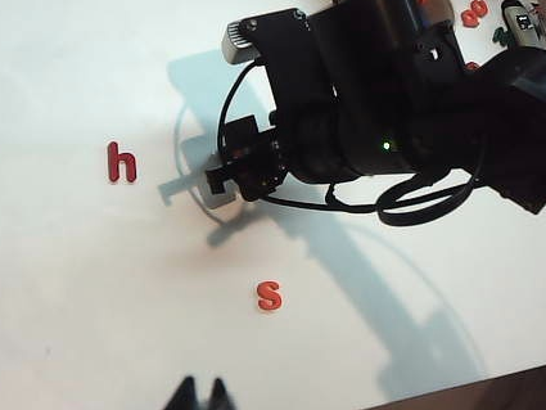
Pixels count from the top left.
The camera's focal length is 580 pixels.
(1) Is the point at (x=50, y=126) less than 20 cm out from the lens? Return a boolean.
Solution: False
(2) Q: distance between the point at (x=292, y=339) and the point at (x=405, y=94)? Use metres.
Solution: About 0.254 m apart.
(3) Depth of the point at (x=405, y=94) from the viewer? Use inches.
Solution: The depth is 12.2 in.
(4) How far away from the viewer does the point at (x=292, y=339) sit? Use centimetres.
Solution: About 49.2 cm from the camera.
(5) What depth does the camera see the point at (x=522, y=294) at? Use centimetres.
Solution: I'd estimate 63.3 cm.
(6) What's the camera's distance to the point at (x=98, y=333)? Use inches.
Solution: It's 16.5 in away.
